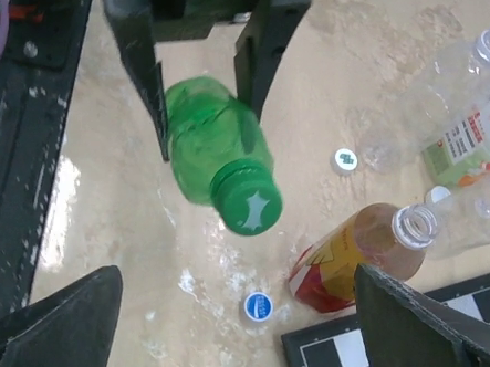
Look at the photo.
Scanning the image from right to left, is the green cap located at (246,194) passed before the amber-brown plastic bottle located at (385,236)?
Answer: no
Would a small leftward shift of the gripper, as seen by the wrist camera, take it away from or toward the amber-brown plastic bottle located at (385,236)?
Answer: away from
Considering only the amber-brown plastic bottle located at (385,236) and the green cap located at (246,194), is the green cap located at (246,194) in the foreground or the background?
Answer: the foreground
Would the camera flash's light be stronger by the time it reached the amber-brown plastic bottle located at (385,236) than at the green cap located at (246,194)?
Answer: no
